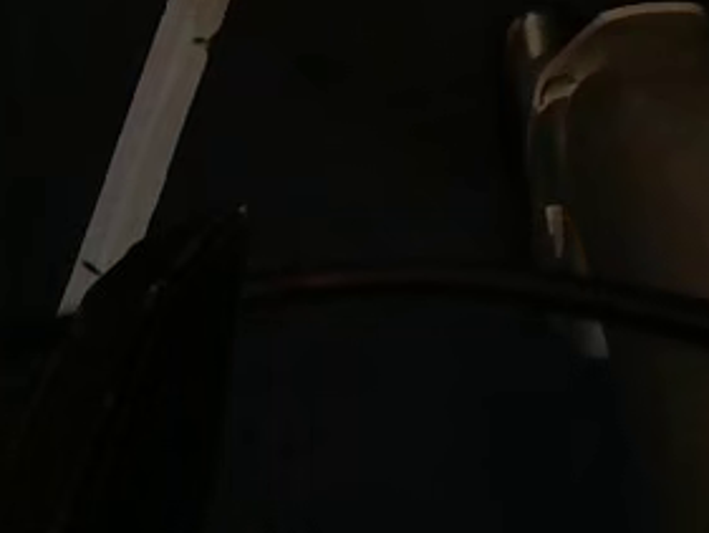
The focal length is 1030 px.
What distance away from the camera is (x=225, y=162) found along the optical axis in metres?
0.614

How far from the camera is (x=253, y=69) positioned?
1.974 feet

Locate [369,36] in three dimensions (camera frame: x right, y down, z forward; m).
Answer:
(0.009, -0.137, 0.599)

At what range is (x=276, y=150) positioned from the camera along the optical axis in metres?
0.613

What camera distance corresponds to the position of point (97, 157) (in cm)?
61.1

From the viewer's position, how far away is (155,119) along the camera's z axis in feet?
1.987

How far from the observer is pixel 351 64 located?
23.72 inches

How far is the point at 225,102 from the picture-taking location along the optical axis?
0.606 meters

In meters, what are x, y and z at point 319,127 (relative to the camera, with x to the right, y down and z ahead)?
(-0.021, -0.084, 0.611)

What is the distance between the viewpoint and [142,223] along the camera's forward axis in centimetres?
61.9

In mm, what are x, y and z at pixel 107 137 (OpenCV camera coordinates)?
(-142, -77, 608)

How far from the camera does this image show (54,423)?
3.04 inches
